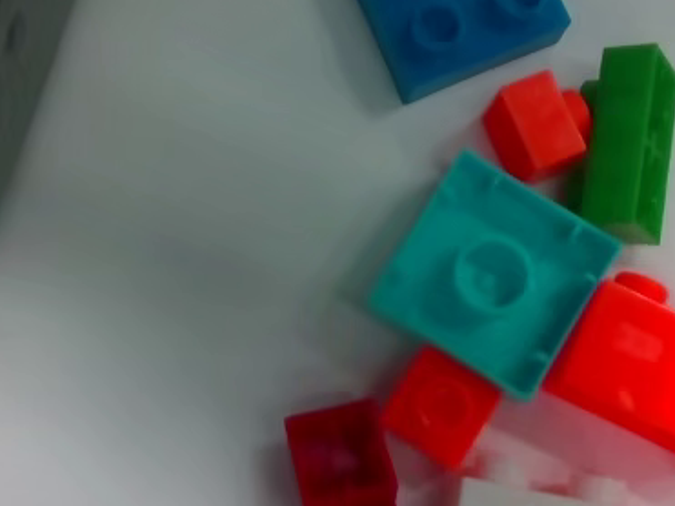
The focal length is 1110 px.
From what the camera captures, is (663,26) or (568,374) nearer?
(568,374)

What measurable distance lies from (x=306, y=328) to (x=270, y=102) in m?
0.041

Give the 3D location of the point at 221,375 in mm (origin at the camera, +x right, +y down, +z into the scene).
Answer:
(-20, 21, 188)

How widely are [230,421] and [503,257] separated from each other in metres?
0.053

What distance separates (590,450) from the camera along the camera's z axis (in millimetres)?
192

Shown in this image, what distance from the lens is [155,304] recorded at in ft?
0.620

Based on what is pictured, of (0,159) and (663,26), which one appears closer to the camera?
(0,159)

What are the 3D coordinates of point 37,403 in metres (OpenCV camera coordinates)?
(-0.050, 0.025, 0.184)

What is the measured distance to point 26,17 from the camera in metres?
0.163

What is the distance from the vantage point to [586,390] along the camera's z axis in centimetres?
18.0

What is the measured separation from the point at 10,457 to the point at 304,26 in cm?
9.1

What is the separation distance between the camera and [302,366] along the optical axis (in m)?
0.189

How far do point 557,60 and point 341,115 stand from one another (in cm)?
4.1

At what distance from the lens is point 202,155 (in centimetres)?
19.4

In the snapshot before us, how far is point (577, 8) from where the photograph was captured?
20.5 centimetres

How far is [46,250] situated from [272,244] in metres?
0.039

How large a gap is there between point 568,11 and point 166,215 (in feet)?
0.269

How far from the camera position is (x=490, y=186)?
0.619ft

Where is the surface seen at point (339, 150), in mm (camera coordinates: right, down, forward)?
(0, -18, 197)

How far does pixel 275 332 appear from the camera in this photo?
19.0cm
